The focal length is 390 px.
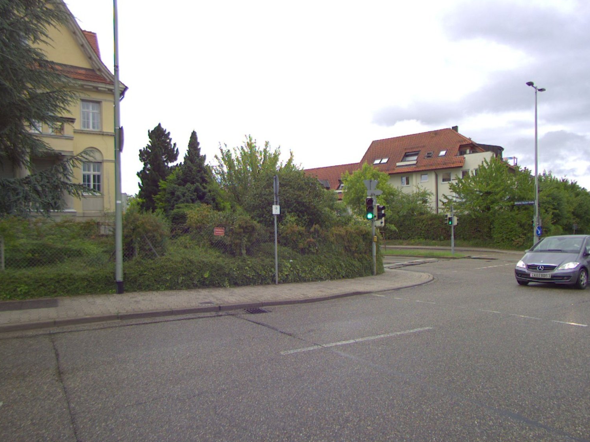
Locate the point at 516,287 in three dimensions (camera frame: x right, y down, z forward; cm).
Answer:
(626, 183, 1148)

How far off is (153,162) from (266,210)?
449 inches

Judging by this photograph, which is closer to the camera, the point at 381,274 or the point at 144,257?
the point at 144,257

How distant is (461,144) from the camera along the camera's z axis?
49.9m

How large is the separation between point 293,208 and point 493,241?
3005 cm

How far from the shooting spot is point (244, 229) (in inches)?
427

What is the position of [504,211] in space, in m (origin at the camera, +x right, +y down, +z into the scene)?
(19.07, -0.82, 37.12)

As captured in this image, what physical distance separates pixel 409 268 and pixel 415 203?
27369 millimetres

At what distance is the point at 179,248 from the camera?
11.7m

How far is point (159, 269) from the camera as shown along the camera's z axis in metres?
9.33

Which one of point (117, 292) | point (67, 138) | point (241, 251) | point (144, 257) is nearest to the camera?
point (117, 292)

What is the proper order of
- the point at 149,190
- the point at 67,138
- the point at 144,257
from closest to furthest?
the point at 144,257 → the point at 67,138 → the point at 149,190

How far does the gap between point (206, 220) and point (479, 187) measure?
106ft

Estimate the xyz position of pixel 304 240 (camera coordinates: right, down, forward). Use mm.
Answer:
(307, 691, 13972)

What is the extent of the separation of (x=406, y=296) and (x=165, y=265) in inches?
236

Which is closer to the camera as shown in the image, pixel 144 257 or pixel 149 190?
pixel 144 257

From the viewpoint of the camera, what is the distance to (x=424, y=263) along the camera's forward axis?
2342 cm

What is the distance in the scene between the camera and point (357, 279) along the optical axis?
12754 mm

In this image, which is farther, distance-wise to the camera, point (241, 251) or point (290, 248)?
point (290, 248)

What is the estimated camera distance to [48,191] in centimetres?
1121

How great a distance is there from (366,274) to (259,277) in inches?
196

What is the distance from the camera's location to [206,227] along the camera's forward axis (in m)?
12.0

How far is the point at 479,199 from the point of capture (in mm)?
38264
